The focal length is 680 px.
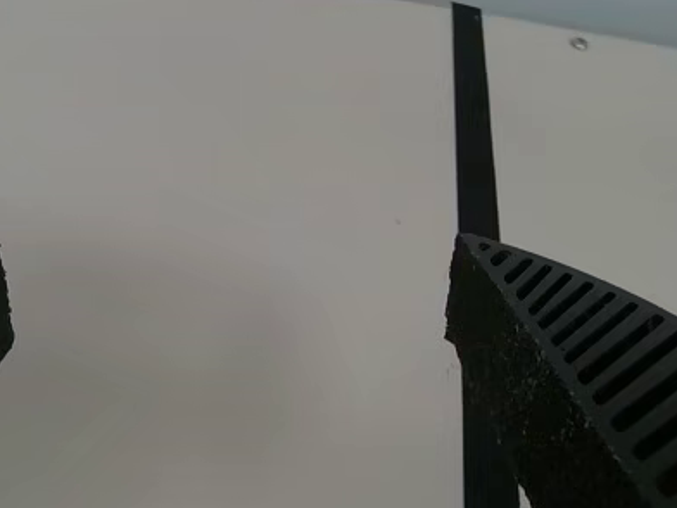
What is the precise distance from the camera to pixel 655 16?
0.617 m

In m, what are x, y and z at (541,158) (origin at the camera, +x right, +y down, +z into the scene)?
(0.132, -0.063, 0.461)

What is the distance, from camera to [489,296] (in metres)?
0.109

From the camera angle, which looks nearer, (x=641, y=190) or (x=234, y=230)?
(x=234, y=230)

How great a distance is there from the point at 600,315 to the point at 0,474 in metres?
0.268

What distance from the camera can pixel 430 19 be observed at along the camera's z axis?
54.1 centimetres

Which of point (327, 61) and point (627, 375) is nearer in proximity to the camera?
point (627, 375)

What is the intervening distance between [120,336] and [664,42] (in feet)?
1.807

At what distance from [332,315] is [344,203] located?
0.263 feet

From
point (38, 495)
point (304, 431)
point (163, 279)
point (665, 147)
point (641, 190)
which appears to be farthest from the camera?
point (665, 147)

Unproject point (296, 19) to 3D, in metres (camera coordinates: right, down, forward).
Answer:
(-0.033, -0.176, 0.513)

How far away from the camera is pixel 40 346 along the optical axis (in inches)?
12.36

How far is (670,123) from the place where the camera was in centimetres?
50.9

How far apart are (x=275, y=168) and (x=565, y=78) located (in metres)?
0.244

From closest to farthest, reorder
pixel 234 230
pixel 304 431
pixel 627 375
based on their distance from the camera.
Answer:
pixel 627 375
pixel 304 431
pixel 234 230

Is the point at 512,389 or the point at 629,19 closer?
the point at 512,389

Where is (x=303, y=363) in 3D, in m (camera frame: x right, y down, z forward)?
(-0.018, 0.054, 0.336)

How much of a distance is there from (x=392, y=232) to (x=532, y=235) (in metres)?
0.086

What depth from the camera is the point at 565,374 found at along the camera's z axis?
87 mm

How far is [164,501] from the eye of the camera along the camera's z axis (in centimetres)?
28.2

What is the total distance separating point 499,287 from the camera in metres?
0.105

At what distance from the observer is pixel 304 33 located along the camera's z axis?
504 millimetres

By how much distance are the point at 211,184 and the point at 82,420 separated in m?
0.160
